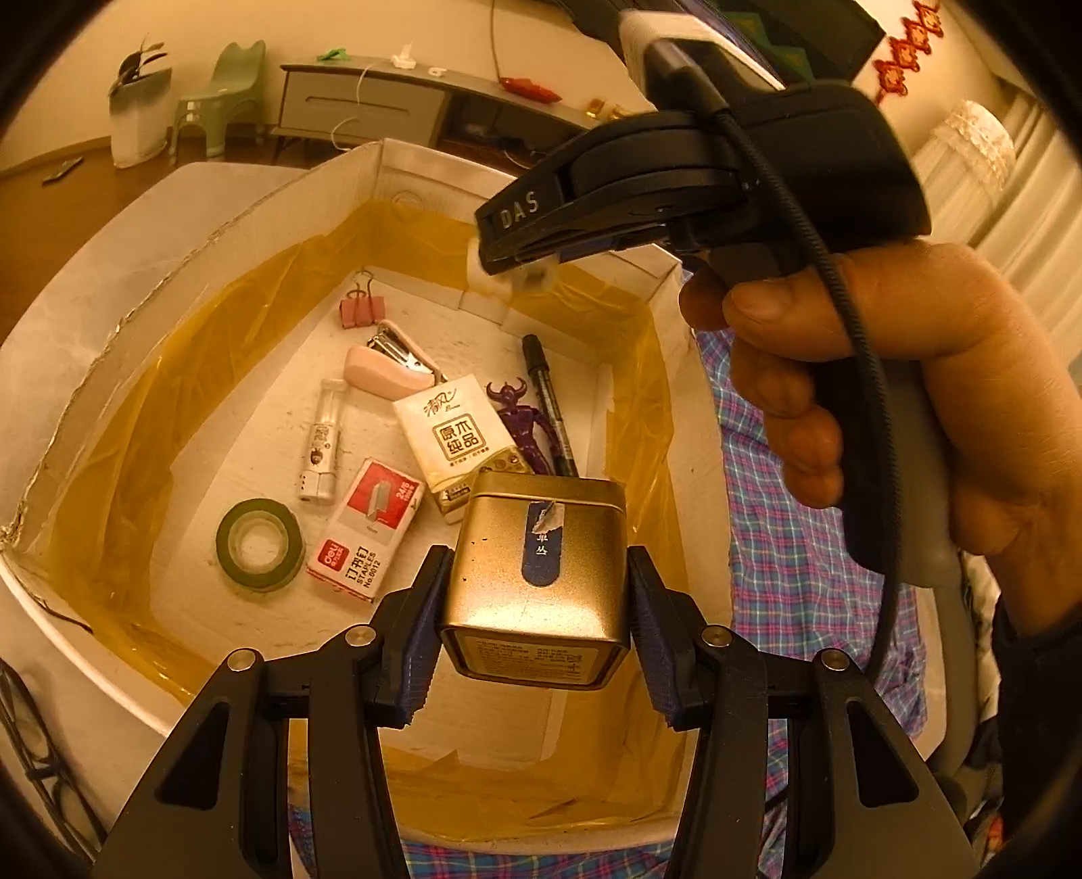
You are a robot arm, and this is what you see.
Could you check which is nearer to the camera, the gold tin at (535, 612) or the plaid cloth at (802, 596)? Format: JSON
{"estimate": "gold tin"}
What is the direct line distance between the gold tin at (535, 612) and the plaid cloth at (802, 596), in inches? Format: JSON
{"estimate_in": 12.6}
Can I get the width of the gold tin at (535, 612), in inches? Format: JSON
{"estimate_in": 1.7}
